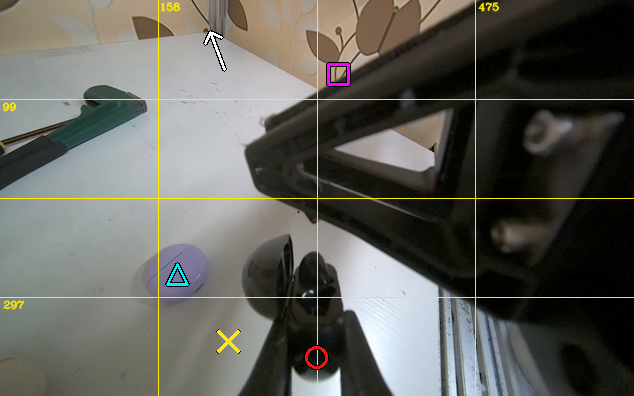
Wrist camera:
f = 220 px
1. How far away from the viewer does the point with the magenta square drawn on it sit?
63.5 cm
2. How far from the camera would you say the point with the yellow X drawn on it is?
19.3 cm
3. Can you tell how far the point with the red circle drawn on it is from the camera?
7.2 cm
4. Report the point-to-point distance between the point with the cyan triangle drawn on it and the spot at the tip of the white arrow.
72.1 cm
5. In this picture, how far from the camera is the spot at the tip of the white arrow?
65.5 cm
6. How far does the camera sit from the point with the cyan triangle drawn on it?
19.5 cm
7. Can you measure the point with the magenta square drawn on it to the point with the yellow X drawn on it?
64.4 cm
